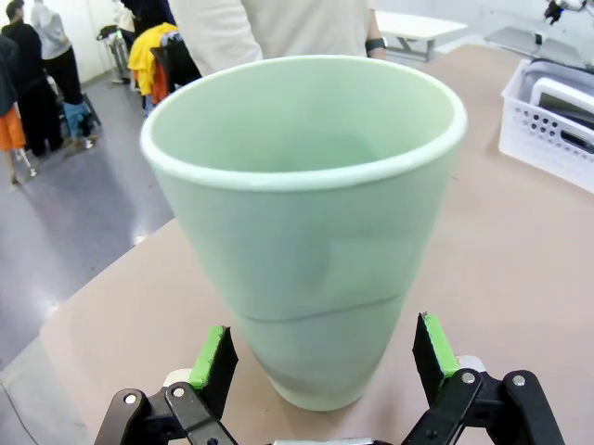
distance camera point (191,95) Roughly 9.5 centimetres.
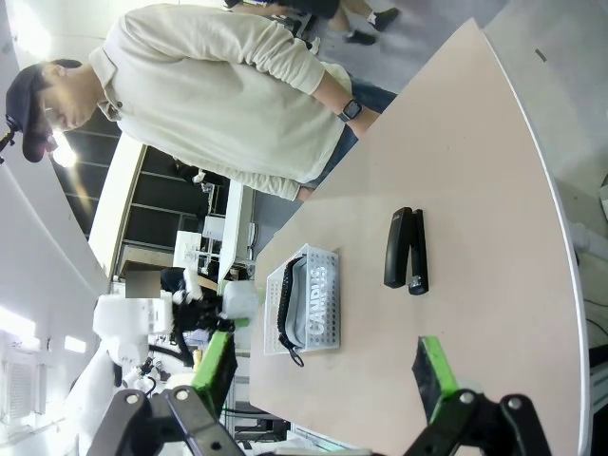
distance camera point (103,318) Roughly 62.7 centimetres.
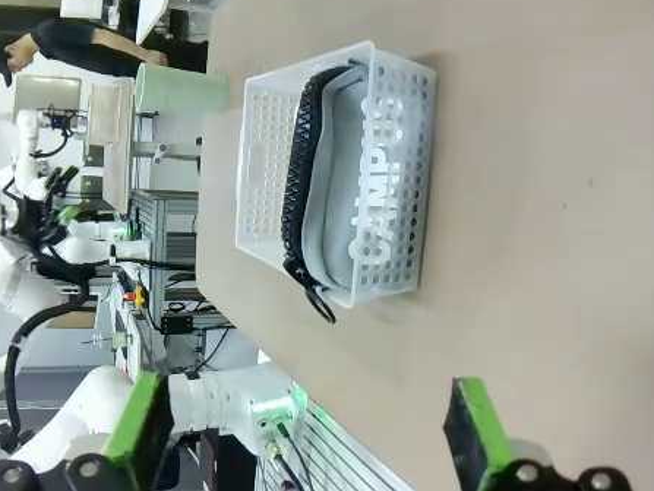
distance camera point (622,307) Roughly 28.6 centimetres.
